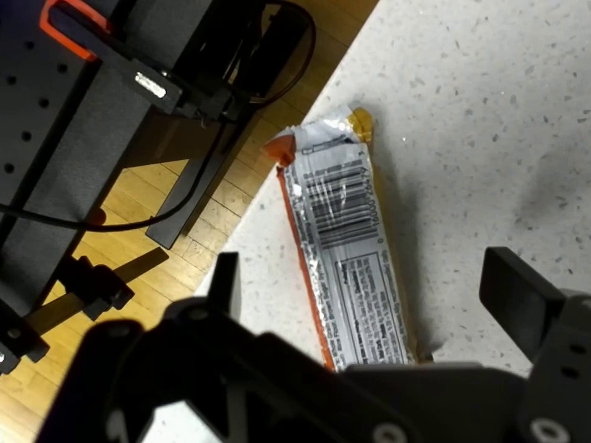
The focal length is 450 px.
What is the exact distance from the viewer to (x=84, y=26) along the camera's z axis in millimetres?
248

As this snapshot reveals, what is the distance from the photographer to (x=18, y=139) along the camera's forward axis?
288mm

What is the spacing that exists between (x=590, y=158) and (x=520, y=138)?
0.097ft

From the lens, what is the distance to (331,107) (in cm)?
19.8

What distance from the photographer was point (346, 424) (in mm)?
73

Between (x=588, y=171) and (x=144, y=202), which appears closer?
(x=588, y=171)

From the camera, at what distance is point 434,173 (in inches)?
7.83

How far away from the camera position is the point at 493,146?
0.195 metres

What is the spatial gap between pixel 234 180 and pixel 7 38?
870mm

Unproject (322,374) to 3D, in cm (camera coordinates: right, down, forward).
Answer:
(0.5, 3.0, 8.7)

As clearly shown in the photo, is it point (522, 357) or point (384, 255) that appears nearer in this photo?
point (384, 255)

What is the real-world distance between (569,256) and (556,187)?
0.031 m

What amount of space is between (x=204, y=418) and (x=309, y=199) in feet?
0.349

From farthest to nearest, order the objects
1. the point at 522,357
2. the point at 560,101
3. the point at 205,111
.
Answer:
the point at 205,111, the point at 522,357, the point at 560,101

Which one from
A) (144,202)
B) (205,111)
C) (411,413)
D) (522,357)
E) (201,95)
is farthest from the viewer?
(144,202)

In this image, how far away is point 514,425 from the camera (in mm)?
75

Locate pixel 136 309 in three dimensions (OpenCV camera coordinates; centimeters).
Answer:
(-43.9, 24.2, 122.4)

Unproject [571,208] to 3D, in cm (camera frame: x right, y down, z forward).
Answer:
(11.7, -0.6, 19.7)

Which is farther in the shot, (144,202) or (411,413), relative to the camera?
(144,202)

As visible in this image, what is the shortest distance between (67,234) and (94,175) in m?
0.048

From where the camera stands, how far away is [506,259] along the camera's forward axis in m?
0.148

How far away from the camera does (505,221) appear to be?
0.657 ft

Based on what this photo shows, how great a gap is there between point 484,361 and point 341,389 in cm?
15.7
